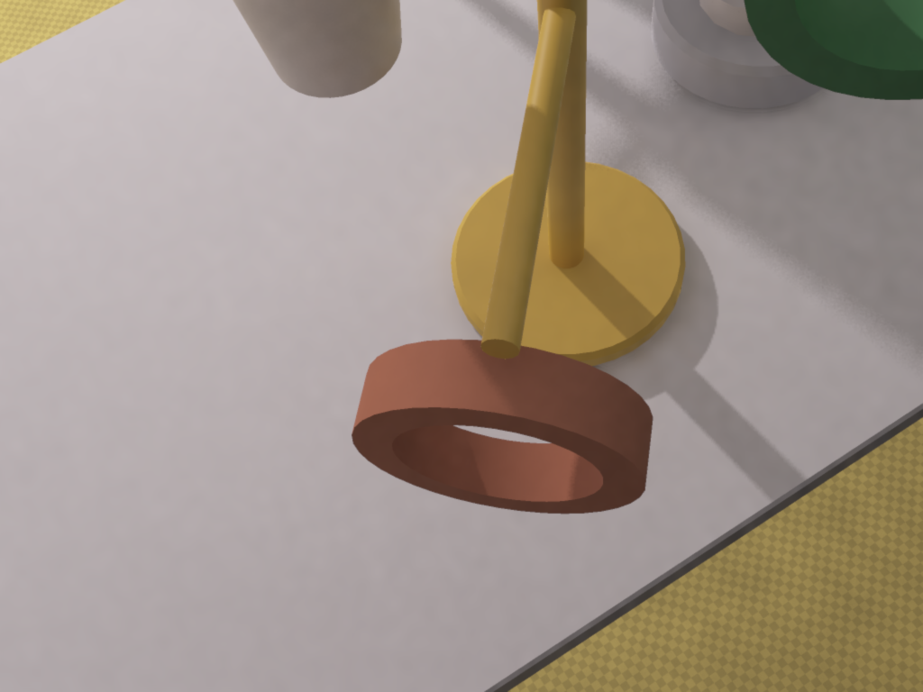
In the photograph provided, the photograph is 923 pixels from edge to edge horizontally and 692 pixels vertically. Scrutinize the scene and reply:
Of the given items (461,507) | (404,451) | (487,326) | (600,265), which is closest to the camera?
(487,326)

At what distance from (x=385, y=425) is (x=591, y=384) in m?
0.07

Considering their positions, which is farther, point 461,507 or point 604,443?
point 461,507

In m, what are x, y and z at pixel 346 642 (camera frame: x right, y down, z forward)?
(-0.055, 0.141, 0.476)

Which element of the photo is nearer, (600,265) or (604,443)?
(604,443)

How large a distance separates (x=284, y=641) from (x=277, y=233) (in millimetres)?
232

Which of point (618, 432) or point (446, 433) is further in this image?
point (446, 433)

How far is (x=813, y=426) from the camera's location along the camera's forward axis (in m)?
0.50

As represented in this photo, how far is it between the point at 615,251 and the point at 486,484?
0.19m

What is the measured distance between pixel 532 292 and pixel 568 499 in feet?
0.58

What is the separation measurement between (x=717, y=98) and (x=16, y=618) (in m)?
0.47

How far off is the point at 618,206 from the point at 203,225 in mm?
241

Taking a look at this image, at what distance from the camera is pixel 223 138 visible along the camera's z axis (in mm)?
617

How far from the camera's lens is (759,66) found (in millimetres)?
555

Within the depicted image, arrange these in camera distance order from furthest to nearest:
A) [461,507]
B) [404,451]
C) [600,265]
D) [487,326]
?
[600,265], [461,507], [404,451], [487,326]

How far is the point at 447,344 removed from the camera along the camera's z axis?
12.77 inches

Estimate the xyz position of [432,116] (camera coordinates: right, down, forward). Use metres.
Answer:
(-0.018, -0.139, 0.608)

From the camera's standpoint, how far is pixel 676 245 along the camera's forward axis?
0.54 meters

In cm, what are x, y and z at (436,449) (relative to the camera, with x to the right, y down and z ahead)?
(-1.0, 4.0, 39.0)

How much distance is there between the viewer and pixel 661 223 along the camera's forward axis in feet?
1.78

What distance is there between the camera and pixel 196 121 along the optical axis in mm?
625

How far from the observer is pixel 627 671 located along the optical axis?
1.11 metres

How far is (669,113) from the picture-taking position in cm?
59.0
